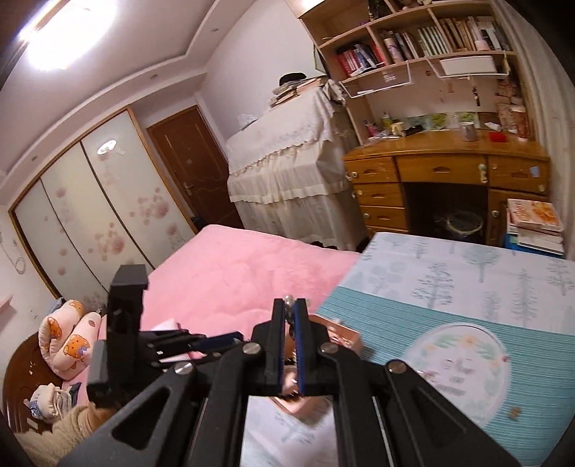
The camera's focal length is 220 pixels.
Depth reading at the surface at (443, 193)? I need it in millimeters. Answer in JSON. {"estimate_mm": 1033}
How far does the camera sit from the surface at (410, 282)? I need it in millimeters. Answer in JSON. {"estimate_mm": 414}
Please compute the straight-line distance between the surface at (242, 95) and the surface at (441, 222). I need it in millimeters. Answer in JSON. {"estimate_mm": 2476}
